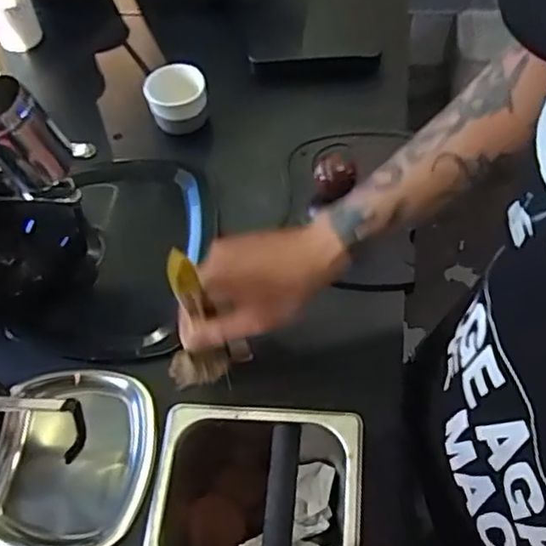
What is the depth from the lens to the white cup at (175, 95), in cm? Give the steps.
Opposite edges: (175, 63), (175, 135)
True span parallel to the image plane ≈ 8.2 cm
Span in the image = 135 − 63 = 72 px
Focal length ≈ 620 px
Depth = focal length × true span ÷ span in the image = 620 × 8.2 ÷ 72 = 70.6 cm
